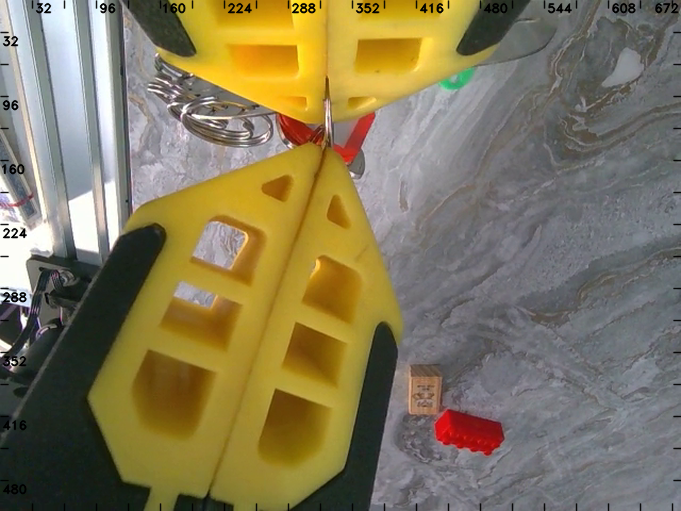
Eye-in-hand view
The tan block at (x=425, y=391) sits 40 cm from the camera.
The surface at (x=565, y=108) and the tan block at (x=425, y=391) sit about 27 cm from each other.
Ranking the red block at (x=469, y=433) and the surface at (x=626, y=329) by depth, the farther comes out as the red block at (x=469, y=433).
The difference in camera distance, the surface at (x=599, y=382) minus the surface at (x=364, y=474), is 33 cm.
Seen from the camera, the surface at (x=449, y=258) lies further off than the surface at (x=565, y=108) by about 7 cm.
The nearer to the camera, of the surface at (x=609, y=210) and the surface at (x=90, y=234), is the surface at (x=609, y=210).
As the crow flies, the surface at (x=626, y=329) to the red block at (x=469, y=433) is 18 cm.
